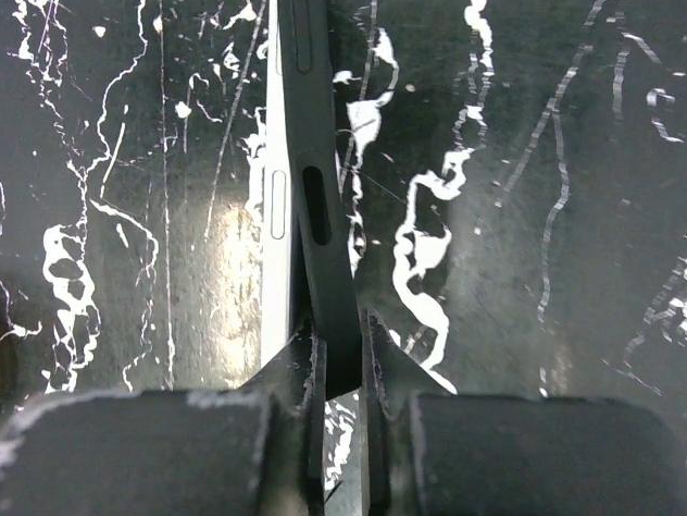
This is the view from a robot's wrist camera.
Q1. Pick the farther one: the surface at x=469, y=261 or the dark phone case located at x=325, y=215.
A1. surface at x=469, y=261

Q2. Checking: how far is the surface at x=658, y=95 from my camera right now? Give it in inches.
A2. 6.5

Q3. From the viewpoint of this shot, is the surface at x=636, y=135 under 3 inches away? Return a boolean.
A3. False

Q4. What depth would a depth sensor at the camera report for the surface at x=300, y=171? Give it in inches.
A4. 4.1

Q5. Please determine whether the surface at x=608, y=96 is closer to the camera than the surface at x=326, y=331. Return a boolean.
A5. False

